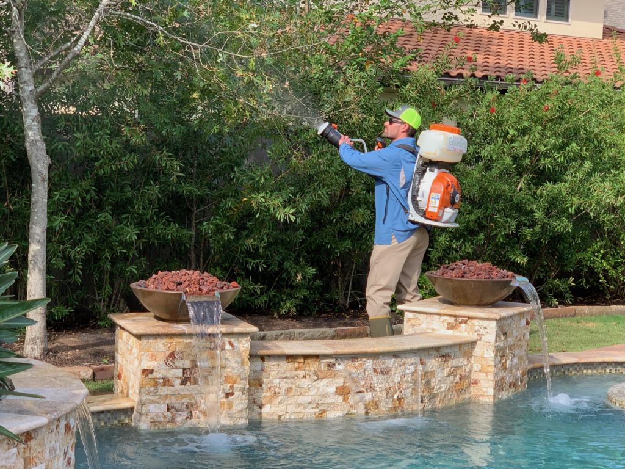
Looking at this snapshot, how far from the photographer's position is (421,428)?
19.6 feet

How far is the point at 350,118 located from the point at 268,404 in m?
3.82

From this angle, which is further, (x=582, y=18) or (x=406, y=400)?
(x=582, y=18)

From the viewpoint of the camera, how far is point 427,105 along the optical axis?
953cm

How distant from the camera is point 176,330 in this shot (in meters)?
5.61

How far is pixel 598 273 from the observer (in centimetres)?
1188

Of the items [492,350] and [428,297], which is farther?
[428,297]

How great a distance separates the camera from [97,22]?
6.74 meters

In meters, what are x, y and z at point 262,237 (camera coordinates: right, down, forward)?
(-0.52, 0.03, 8.72)

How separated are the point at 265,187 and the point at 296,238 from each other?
3.25 feet

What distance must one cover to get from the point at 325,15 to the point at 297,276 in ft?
9.42

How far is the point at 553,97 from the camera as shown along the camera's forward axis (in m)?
9.74

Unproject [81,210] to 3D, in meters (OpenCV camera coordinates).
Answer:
(-2.30, -0.24, 8.28)

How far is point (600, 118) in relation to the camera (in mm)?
10406

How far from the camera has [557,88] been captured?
385 inches

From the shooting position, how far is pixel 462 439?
18.8ft

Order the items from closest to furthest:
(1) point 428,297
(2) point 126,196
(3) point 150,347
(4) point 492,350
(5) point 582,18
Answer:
(3) point 150,347, (4) point 492,350, (2) point 126,196, (1) point 428,297, (5) point 582,18

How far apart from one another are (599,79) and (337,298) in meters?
4.66

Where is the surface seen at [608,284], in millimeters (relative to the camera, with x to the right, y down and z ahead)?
(4214, 717, 11844)

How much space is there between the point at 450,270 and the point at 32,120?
369 centimetres

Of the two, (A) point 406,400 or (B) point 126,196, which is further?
(B) point 126,196

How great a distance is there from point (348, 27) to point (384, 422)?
4871 mm

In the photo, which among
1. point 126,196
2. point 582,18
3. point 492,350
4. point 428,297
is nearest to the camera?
point 492,350
